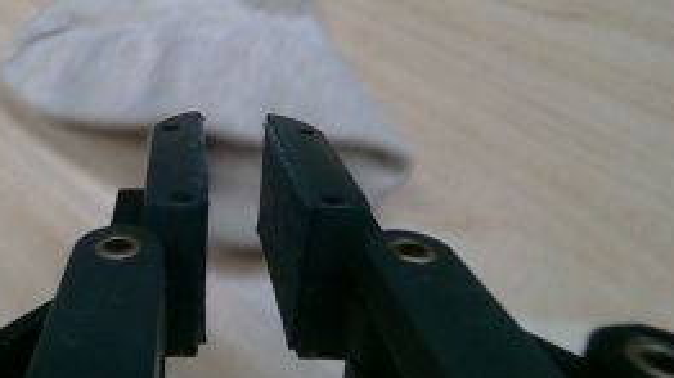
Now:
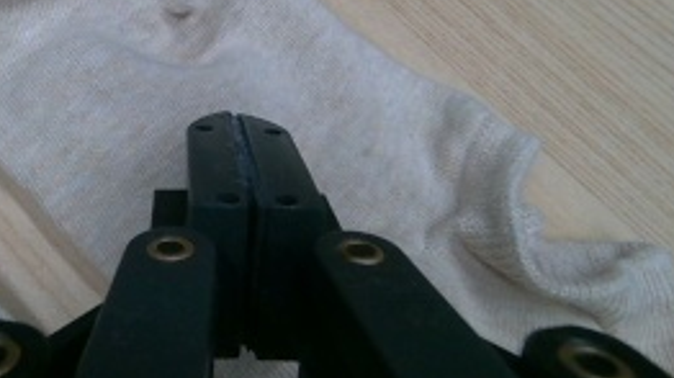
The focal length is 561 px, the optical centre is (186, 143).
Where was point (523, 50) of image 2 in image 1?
out of view
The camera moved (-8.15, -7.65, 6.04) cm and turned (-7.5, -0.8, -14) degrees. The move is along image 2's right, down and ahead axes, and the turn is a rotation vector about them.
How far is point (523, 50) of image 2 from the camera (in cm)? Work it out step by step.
Same point in image 1: out of view, so can't triangulate
Depth by eye ≈ 13.8 cm
